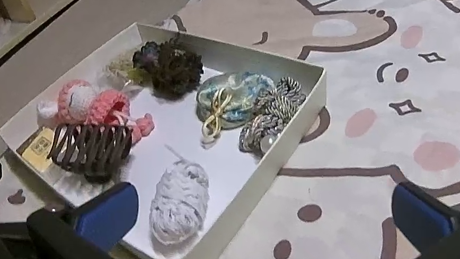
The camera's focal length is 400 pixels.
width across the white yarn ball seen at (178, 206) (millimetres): 48
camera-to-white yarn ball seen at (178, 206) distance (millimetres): 323
